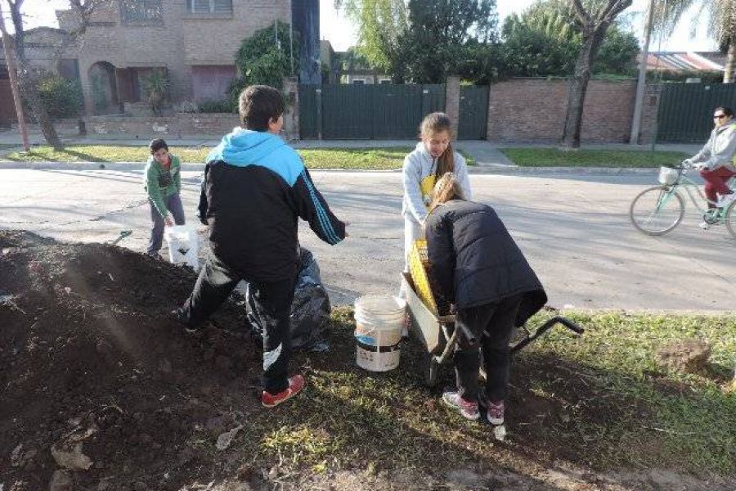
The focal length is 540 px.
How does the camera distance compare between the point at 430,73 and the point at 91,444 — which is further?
the point at 430,73

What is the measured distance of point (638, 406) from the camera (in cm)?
354

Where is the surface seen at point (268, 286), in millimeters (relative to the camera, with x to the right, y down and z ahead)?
(-577, 235, 3137)

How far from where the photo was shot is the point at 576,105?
16.4 meters

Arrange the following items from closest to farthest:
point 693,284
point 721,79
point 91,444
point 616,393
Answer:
1. point 91,444
2. point 616,393
3. point 693,284
4. point 721,79

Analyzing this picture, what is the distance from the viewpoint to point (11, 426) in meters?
3.09

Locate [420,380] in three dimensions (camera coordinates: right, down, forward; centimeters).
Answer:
(37, 94, 376)

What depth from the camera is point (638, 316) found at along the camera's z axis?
4859mm

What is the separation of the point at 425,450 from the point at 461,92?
18.9 m

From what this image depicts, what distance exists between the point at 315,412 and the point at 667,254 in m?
5.59

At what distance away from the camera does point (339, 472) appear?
2918 millimetres

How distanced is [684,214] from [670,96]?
42.7ft

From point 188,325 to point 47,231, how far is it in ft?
17.6

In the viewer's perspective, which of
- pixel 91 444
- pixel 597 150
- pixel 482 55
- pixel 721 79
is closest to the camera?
pixel 91 444

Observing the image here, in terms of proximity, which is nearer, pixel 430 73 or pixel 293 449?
pixel 293 449

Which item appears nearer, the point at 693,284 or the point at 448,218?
the point at 448,218

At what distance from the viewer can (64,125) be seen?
918 inches

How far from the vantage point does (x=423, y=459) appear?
118 inches

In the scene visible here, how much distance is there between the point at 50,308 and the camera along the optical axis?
372 centimetres

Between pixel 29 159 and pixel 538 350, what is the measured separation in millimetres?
16550

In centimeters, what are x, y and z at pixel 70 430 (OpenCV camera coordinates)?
(-166, 103, 301)

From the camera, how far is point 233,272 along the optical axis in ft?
10.7

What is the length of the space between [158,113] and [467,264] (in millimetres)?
25530
